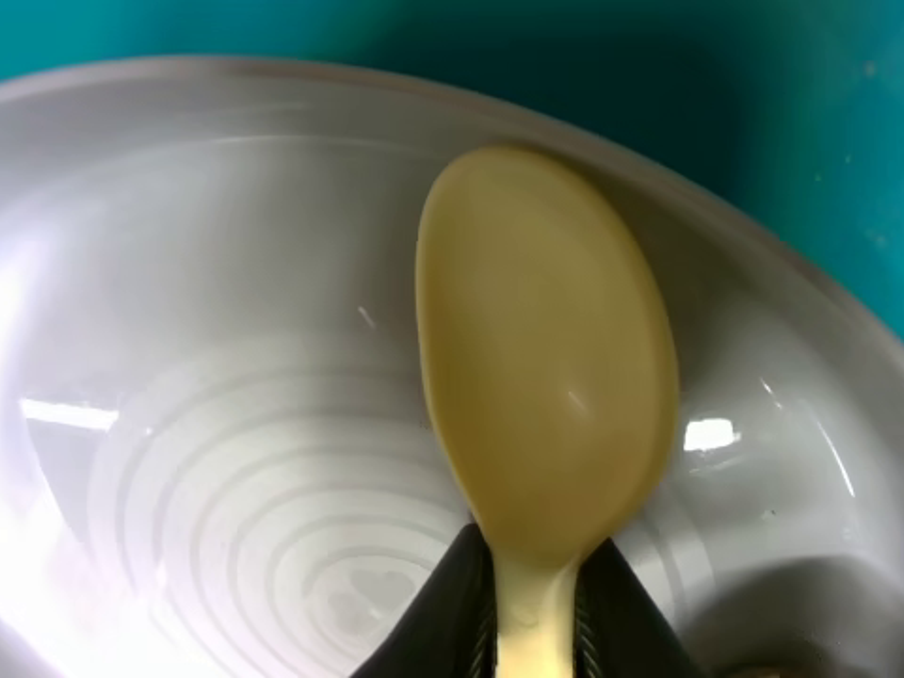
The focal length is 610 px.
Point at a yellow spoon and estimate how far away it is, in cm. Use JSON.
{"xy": [548, 364], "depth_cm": 7.6}
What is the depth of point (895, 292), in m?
0.08
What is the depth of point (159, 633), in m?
0.12
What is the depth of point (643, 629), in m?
0.06
